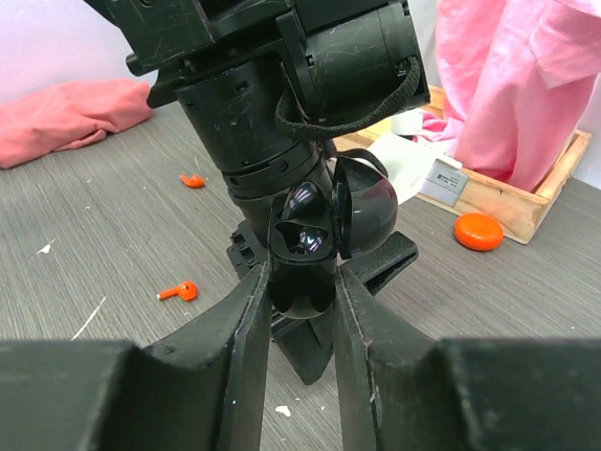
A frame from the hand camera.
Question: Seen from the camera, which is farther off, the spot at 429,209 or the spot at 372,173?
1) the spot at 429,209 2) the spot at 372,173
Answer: 1

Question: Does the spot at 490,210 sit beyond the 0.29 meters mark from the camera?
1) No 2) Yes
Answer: 2

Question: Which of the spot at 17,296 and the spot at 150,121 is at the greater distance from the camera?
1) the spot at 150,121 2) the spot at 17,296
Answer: 1

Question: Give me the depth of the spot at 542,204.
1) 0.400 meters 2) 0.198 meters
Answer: 1

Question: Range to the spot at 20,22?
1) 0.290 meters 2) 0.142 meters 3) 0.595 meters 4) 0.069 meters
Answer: 3

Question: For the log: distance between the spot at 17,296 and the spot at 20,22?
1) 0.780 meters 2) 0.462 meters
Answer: 2

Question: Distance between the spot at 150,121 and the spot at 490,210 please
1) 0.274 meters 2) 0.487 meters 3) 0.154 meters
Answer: 2

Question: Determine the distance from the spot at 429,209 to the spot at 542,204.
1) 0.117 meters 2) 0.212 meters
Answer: 1

